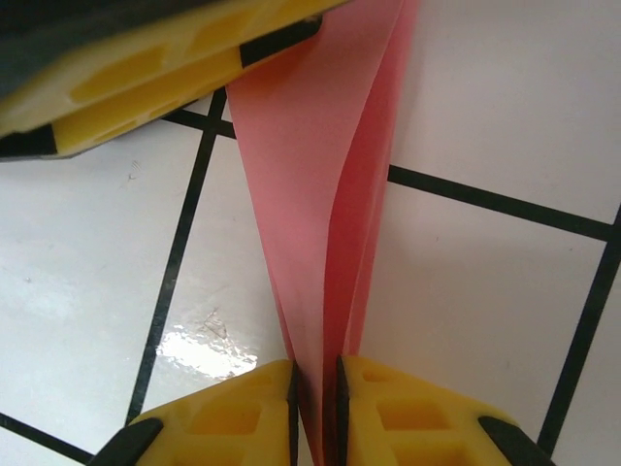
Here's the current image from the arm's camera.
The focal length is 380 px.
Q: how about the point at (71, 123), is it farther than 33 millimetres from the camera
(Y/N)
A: Y.
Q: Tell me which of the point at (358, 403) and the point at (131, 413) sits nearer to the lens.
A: The point at (358, 403).
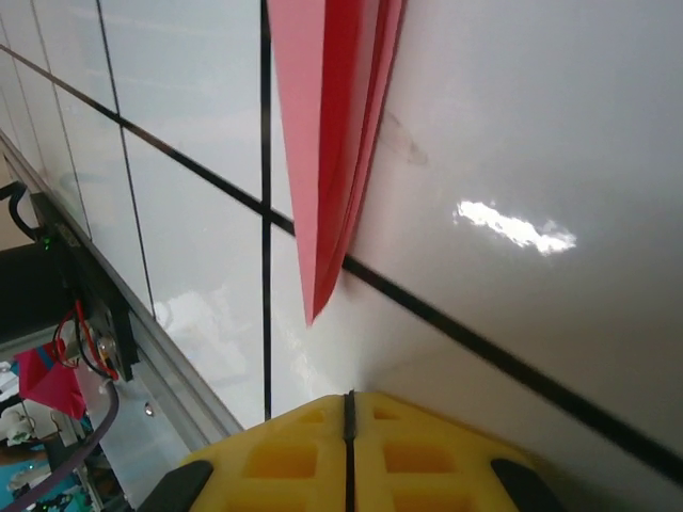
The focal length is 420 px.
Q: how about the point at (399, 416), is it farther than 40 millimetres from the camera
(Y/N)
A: Y.
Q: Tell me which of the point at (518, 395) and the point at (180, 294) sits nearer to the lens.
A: The point at (518, 395).
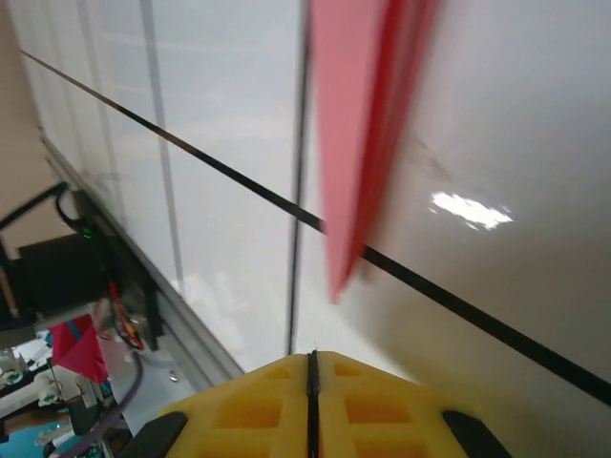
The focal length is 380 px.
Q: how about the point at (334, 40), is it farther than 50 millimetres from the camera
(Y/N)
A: Y.
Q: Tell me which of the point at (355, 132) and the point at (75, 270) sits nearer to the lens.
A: The point at (355, 132).
